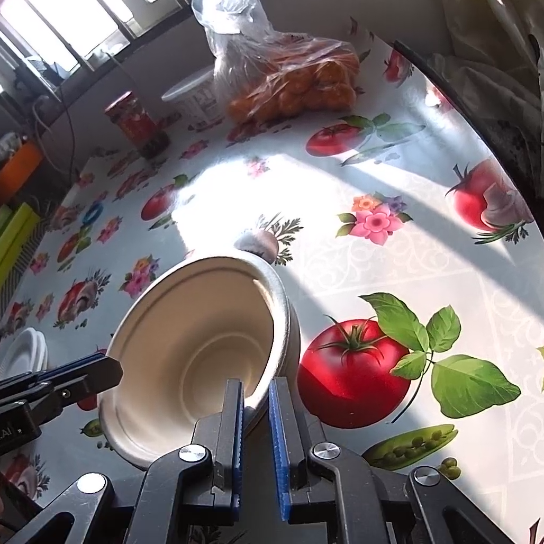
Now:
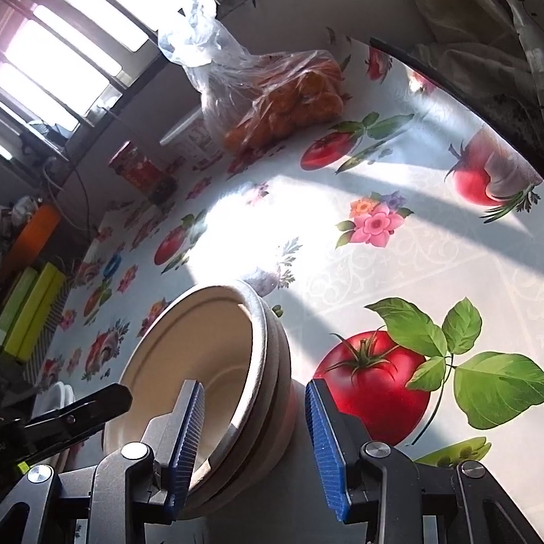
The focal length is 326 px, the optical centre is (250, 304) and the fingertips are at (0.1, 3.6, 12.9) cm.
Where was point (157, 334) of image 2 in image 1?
[156, 293]
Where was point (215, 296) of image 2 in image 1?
[224, 266]
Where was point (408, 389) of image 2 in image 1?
[392, 375]
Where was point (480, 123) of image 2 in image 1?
[487, 152]
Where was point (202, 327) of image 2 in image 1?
[203, 293]
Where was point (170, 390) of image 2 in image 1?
[162, 353]
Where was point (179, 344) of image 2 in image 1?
[177, 306]
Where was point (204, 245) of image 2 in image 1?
[194, 206]
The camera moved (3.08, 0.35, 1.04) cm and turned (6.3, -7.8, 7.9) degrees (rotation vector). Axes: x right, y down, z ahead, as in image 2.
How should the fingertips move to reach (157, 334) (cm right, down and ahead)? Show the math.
In image 1: (156, 293)
Lens distortion: small
Without the rotation = (156, 293) rotated by (-6.3, 7.8, -7.9) degrees = (204, 338)
Parallax in x = 204 - 157 = 47 px
Pixels from centre = 204 - 250 = -46 px
Depth = (focal length · move right - pixels from centre · move ahead) / parallax = (326 · 3.08 - (-46) · 1.04) / 47 = (1004.08 - (-47.84)) / 47 = 1051.92 / 47 = 22.4 cm
Right of the camera = (x - centre x) · depth / focal length = (157 - 250) · 22.4 / 326 = -6.4 cm
Down from the camera = (y - centre y) · depth / focal length = (334 - 304) · 22.4 / 326 = 2.1 cm
Offset = (right, down, depth) - fingertips = (-6.4, 2.1, 22.4) - (0.1, 3.6, 12.9) = (-6.5, -1.5, 9.5) cm
Between the fingers? no
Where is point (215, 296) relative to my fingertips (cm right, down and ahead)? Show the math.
In image 1: (224, 266)
Lens distortion: small
Without the rotation = (224, 266) rotated by (-6.3, 7.8, -7.9) degrees = (266, 303)
Parallax in x = 266 - 215 = 51 px
Pixels from centre = 266 - 250 = 16 px
Depth = (focal length · move right - pixels from centre · move ahead) / parallax = (326 · 3.08 - 16 · 1.04) / 51 = (1004.08 - 16.64) / 51 = 987.44 / 51 = 19.4 cm
Right of the camera = (x - centre x) · depth / focal length = (215 - 250) · 19.4 / 326 = -2.1 cm
Down from the camera = (y - centre y) · depth / focal length = (296 - 304) · 19.4 / 326 = -0.5 cm
Offset = (right, down, depth) - fingertips = (-2.1, -0.5, 19.4) - (0.1, 3.6, 12.9) = (-2.2, -4.1, 6.5) cm
Between the fingers? no
